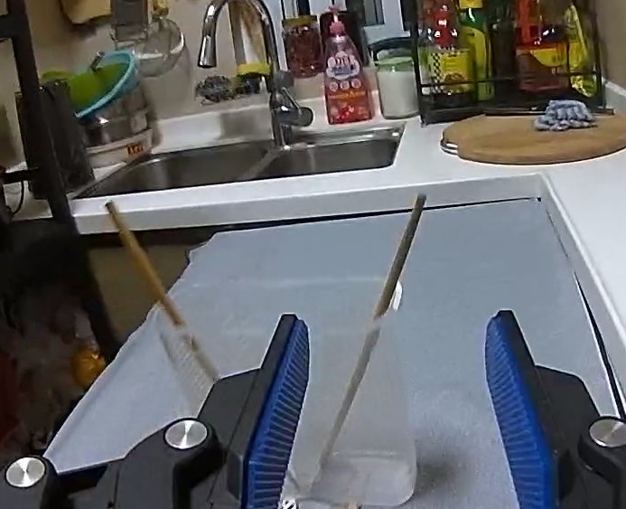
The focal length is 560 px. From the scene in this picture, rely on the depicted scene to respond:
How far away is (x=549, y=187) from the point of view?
0.695 m

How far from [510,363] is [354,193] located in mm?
734

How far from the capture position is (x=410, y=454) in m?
0.345

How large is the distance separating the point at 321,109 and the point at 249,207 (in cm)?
58.0

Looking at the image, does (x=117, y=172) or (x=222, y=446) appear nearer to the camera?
(x=222, y=446)

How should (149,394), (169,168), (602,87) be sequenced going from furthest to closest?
(169,168), (602,87), (149,394)

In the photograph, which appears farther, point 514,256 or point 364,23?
point 364,23

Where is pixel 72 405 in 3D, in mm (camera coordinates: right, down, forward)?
(-502, 317, 1045)

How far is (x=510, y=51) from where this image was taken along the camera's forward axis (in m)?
1.117

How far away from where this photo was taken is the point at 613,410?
36.8 centimetres

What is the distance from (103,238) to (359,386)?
783mm

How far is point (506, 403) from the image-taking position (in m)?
0.100

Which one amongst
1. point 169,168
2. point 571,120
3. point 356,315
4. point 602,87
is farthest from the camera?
point 169,168

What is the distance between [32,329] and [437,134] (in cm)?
90.7

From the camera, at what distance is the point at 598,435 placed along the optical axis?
75 mm

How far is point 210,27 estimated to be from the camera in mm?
1032

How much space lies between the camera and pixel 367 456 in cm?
34.8

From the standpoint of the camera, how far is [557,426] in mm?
81

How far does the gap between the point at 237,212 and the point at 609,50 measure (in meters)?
0.805

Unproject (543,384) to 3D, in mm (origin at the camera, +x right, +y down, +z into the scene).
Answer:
(41, 25, 93)

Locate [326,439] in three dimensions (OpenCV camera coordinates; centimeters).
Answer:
(0.6, 12.1, 34.8)

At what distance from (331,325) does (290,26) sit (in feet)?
3.847
